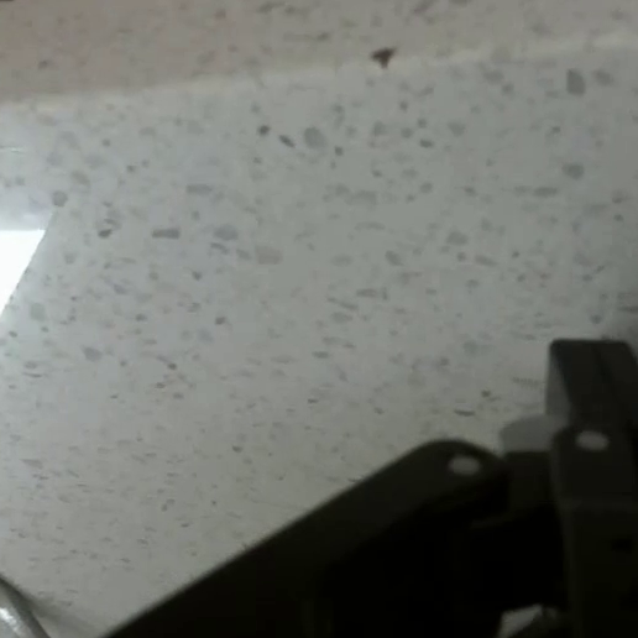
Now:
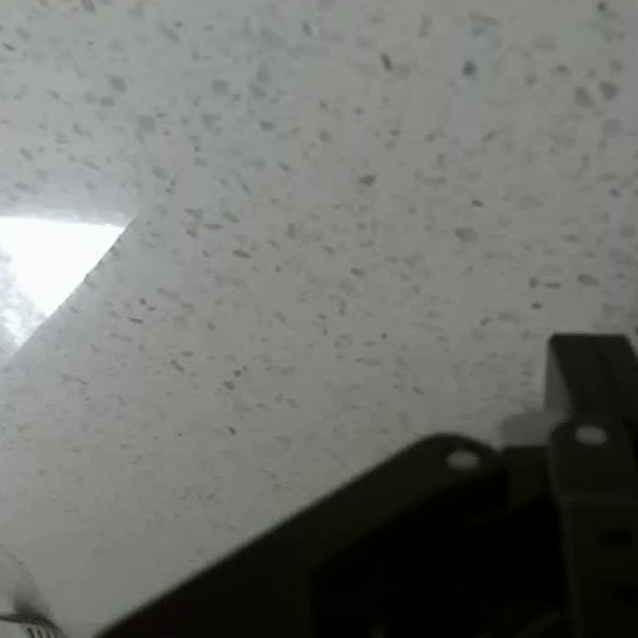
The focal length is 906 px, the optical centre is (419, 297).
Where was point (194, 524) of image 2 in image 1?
hidden
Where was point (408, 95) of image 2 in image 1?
out of view
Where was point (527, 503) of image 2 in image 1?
on the gripper
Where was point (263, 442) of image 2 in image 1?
hidden
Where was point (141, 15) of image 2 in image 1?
out of view
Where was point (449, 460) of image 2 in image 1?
on the gripper
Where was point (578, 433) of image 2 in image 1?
on the gripper
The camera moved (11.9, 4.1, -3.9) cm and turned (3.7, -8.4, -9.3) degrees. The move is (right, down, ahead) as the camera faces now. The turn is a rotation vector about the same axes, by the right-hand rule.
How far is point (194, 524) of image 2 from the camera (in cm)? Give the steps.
Match in image 1: hidden, so can't triangulate
Depth: about 34.5 cm
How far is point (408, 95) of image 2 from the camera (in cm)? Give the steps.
Match in image 1: out of view, so can't triangulate
Depth: about 17.3 cm
